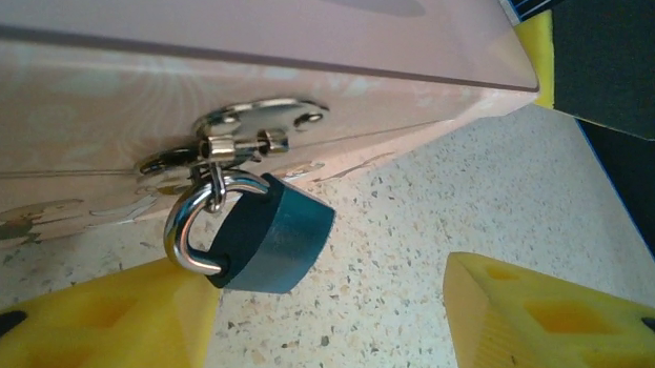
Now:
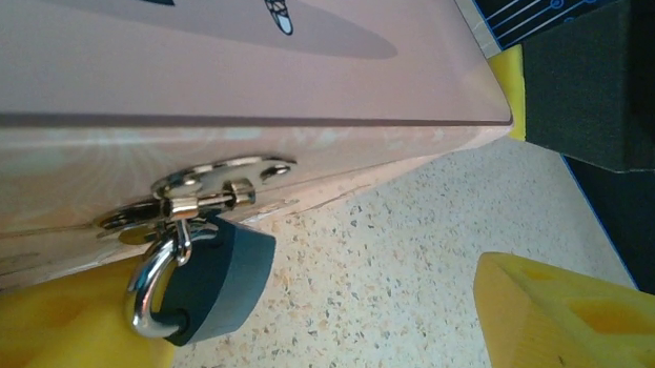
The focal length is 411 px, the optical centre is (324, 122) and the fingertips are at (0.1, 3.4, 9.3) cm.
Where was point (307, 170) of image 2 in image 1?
[337, 124]
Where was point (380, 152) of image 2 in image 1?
[408, 109]
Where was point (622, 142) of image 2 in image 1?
out of view
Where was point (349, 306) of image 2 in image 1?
[370, 273]
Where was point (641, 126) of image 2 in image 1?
out of view
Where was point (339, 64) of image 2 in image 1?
[366, 19]
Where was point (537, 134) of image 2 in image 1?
[566, 100]
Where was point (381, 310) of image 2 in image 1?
[401, 279]
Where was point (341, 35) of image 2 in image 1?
out of view
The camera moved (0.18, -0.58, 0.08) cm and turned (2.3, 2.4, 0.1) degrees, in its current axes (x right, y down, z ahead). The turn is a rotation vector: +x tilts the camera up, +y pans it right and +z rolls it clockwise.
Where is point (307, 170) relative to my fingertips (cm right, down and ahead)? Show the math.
Same point in image 1: (337, 124)
Lens distortion: small
Corrected for the turn = (337, 124) rotated by (-2.3, -2.4, -0.1) degrees = (320, 141)
Parallax in y = 141 − 170 = -29 px
Pixels from centre = 141 − 122 = 19 px
Depth = (focal length × move down − pixels from centre × move ahead) / parallax = (411 × (-0.58) − 19 × 0.08) / (-29) = (-238.38 − 1.52) / (-29) = -239.9 / (-29) = 8.3 cm
Right of the camera = (x − centre x) × depth / focal length = (307 − 324) × 8.3 / 411 = -0.3 cm
Down from the camera = (y − centre y) × depth / focal length = (170 − 122) × 8.3 / 411 = 1.0 cm
From the fingertips = (right, down, depth) − fingertips = (-0.3, 1.0, 8.3) − (0.1, 3.4, 9.3) = (-0.4, -2.4, -1.0) cm
Between the fingers? no
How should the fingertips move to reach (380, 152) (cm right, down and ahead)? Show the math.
Same point in image 1: (408, 109)
Lens distortion: small
Corrected for the turn = (408, 109) rotated by (-2.3, -2.4, -0.1) degrees = (390, 125)
Parallax in y = 125 − 152 = -27 px
Pixels from centre = 125 − 122 = 3 px
Depth = (focal length × move down − pixels from centre × move ahead) / parallax = (411 × (-0.58) − 3 × 0.08) / (-27) = (-238.38 − 0.24) / (-27) = -238.62 / (-27) = 8.8 cm
Right of the camera = (x − centre x) × depth / focal length = (380 − 324) × 8.8 / 411 = 1.2 cm
Down from the camera = (y − centre y) × depth / focal length = (152 − 122) × 8.8 / 411 = 0.6 cm
From the fingertips = (right, down, depth) − fingertips = (1.2, 0.6, 8.8) − (0.1, 3.4, 9.3) = (1.1, -2.8, -0.5) cm
Between the fingers? no
